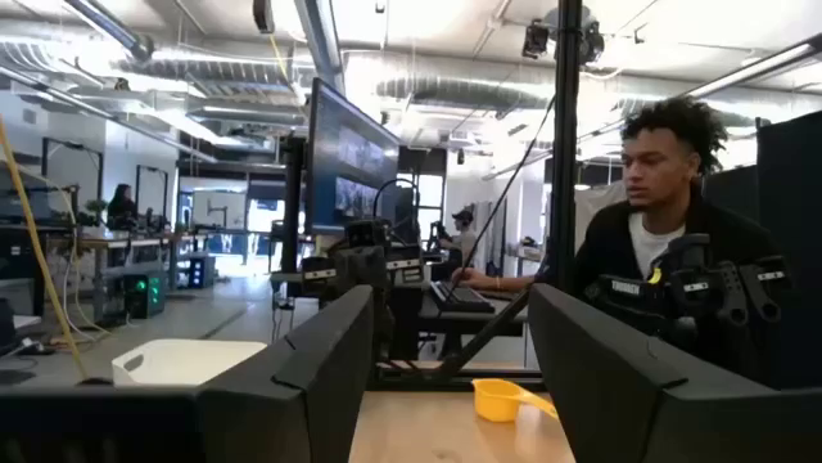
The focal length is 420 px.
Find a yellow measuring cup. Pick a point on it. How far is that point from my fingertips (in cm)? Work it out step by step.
Where the fingertips would meet: pixel (453, 308), depth ≈ 11.0 cm
Yellow measuring cup: pixel (501, 396), depth ≈ 64.8 cm
Forward = object depth - fingertip depth = 64.8 - 11.0 = 53.8 cm
Right of the fingertips ≈ 12.5 cm
Down from the fingertips ≈ 23.3 cm
Total distance = √(forward² + right² + down²) = √(53.8² + 12.5² + 23.3²) = 59.9 cm
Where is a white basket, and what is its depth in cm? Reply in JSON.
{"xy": [170, 362], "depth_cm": 69.0}
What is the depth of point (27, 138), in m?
4.30
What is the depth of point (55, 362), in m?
3.00
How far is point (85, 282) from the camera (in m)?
3.89
